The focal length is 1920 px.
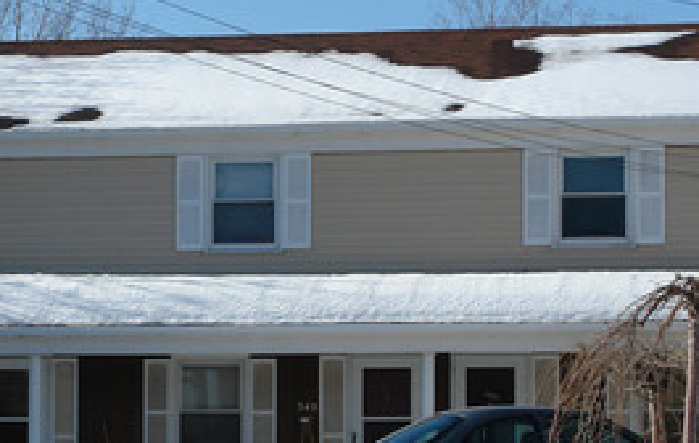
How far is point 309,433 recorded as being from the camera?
26.1 metres

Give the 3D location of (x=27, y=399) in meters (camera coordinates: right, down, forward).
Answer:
(-4.46, 2.47, 26.43)

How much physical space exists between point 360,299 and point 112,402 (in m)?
4.05

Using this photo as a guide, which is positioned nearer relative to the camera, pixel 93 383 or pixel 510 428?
pixel 510 428

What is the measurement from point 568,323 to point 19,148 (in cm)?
837

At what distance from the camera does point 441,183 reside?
26.2 m

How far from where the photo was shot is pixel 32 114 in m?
27.5

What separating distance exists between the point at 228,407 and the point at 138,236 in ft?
8.89

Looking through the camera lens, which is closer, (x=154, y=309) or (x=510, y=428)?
(x=510, y=428)

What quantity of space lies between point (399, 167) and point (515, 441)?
8532 mm

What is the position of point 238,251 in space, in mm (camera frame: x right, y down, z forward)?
(-1533, 420, 26516)

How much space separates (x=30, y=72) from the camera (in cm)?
2997

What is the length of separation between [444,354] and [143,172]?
4.91 m

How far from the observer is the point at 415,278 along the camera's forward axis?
25.8m

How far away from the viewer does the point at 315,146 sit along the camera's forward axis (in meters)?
26.4

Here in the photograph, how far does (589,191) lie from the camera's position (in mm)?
26117

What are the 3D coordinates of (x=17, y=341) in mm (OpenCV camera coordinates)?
(-4287, 1549, 24579)

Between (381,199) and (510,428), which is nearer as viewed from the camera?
(510,428)

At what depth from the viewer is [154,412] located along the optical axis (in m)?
26.4

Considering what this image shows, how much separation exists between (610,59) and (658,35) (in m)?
1.85

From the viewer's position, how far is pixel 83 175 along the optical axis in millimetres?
26860
